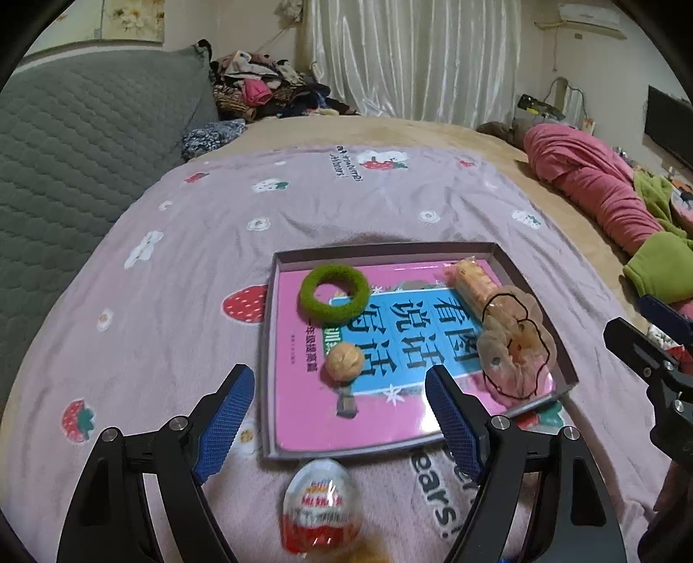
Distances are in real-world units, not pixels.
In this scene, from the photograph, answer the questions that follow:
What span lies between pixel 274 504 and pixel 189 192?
0.59 m

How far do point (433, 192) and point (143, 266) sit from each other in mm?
533

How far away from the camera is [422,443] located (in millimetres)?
169

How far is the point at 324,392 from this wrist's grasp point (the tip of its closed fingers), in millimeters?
109

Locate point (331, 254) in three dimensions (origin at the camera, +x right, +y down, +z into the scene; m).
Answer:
(-0.014, -0.051, 0.321)

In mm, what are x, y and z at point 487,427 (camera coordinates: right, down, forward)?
(47, 43, 71)

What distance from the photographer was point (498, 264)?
0.33 m

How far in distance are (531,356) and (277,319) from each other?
0.26 metres

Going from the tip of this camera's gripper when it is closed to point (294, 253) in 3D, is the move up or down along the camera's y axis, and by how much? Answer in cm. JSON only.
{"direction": "up", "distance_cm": 8.7}

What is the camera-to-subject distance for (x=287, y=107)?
1319 millimetres

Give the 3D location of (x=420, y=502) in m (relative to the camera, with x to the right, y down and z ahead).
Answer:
(0.061, 0.161, 0.158)

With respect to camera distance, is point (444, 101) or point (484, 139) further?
point (444, 101)

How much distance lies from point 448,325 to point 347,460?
174 millimetres

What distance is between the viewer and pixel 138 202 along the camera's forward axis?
1.546 feet

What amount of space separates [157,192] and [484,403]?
2.429ft

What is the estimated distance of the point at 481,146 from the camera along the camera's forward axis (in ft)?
2.94

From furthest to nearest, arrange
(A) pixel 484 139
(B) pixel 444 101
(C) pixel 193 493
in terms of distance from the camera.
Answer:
(B) pixel 444 101, (A) pixel 484 139, (C) pixel 193 493

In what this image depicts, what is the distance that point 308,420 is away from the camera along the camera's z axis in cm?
20.6

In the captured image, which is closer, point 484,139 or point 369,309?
point 369,309

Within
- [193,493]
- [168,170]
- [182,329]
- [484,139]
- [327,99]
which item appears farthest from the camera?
[327,99]

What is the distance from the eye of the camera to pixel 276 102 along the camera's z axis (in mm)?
1260

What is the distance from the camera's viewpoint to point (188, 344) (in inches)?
9.86

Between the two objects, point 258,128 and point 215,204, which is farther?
point 258,128

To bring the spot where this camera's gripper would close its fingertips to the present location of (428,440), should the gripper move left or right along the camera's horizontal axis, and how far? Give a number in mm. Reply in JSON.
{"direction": "right", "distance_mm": 63}

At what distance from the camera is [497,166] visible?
704 mm

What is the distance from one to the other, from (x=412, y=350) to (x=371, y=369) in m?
0.05

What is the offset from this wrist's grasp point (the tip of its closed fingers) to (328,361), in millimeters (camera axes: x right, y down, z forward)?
(-12, 21, 95)
